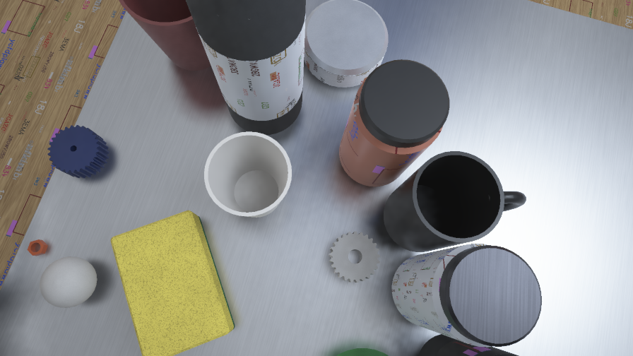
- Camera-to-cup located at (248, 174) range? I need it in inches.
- Approx. 16.5 in.
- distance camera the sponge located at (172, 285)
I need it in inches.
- Approx. 14.2 in.
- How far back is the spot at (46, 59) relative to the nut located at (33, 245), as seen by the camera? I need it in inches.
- Approx. 34.5 in.
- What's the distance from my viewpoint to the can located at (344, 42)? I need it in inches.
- Approx. 16.6 in.
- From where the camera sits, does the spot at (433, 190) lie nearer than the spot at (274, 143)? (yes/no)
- No.
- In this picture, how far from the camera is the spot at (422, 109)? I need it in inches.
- Approx. 11.8 in.
